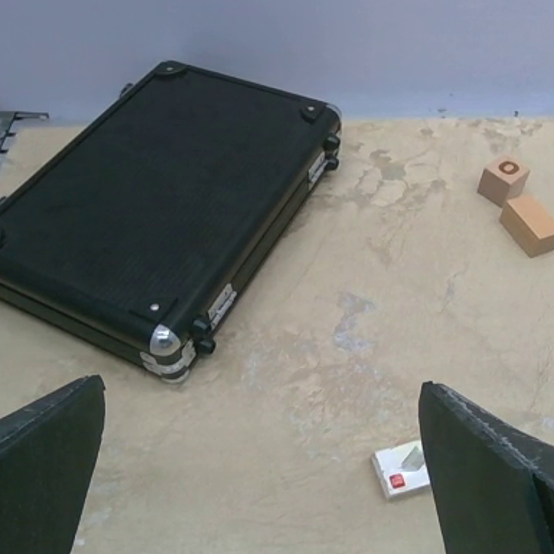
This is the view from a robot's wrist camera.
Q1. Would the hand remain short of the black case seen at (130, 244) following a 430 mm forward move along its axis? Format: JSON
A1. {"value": false}

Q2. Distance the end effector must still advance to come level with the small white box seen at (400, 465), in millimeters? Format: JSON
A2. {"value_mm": 83}

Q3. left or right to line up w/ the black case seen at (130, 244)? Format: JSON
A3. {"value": "left"}

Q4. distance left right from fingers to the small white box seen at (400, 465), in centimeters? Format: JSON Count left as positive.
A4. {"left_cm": -7.9}

